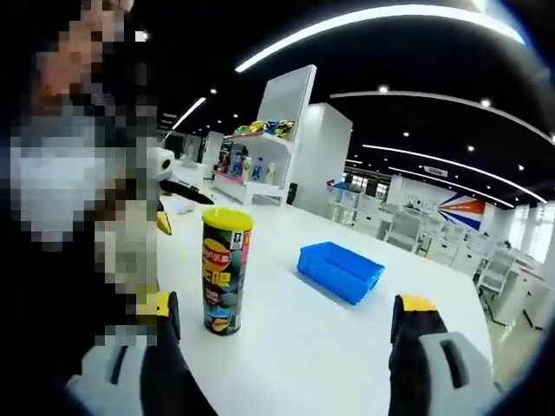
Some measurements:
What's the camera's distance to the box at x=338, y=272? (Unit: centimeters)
45.4 centimeters

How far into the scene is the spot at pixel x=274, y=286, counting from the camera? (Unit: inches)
17.2 inches

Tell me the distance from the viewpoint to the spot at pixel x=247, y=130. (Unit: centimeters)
151.1 centimeters

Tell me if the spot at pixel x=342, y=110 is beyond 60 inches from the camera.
yes

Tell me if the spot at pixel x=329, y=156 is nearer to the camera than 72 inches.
no

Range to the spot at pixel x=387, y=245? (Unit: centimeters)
100.0 centimeters

